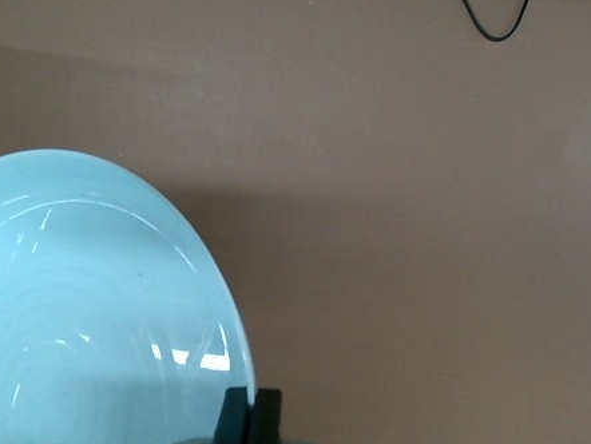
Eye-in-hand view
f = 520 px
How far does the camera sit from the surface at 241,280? 58.1 centimetres
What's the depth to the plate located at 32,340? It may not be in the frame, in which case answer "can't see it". 17.8 centimetres
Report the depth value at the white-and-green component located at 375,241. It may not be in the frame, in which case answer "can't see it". can't see it
